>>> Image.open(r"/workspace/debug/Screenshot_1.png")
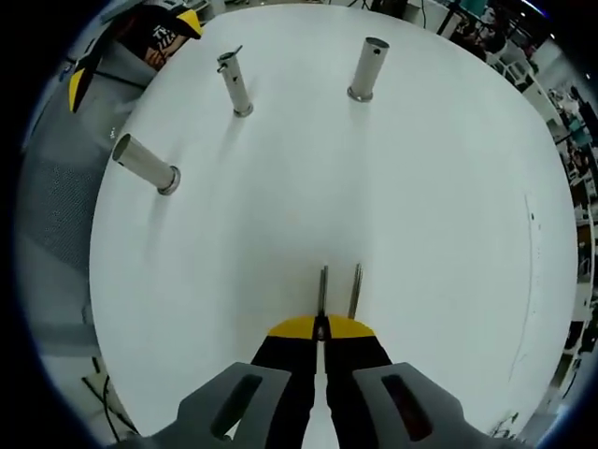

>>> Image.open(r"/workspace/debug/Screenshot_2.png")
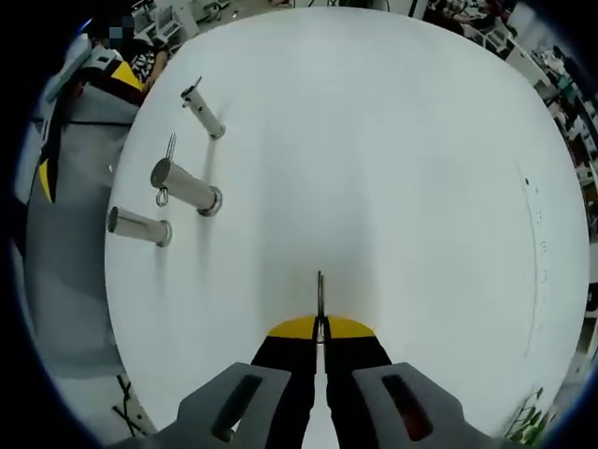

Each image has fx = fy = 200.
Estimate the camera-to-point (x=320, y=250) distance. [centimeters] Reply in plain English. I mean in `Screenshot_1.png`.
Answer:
I'd say 13.2 cm.
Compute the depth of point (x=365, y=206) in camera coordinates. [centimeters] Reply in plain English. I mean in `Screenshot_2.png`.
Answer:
That's 14.6 cm.
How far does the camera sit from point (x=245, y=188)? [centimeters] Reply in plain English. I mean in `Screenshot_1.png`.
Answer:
It's about 13.7 cm away.
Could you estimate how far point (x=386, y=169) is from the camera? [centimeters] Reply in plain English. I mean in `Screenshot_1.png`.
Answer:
It's roughly 14.4 cm from the lens.
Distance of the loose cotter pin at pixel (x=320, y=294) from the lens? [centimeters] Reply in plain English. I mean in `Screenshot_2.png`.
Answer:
Roughly 13.4 cm from the viewpoint.
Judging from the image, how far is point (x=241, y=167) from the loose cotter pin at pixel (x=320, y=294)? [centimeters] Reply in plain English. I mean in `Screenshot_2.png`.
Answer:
I'd say 12.0 cm.
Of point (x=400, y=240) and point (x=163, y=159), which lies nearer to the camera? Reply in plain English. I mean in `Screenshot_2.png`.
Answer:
Point (x=163, y=159) is closer.
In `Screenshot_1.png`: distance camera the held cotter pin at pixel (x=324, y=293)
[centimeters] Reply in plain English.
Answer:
12.7 cm.
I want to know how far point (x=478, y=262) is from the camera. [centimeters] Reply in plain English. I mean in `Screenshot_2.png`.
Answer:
13.2 cm from the camera.
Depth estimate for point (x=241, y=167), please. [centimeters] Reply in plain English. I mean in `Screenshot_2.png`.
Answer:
It's 15.7 cm away.
